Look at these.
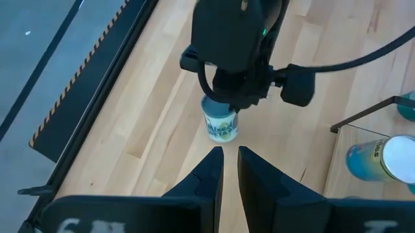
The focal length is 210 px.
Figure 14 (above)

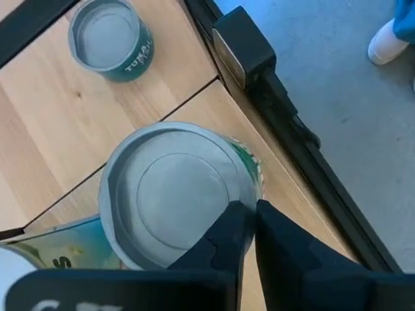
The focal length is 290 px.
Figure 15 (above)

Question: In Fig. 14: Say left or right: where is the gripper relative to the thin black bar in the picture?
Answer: left

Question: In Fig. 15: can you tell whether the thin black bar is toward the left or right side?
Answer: left

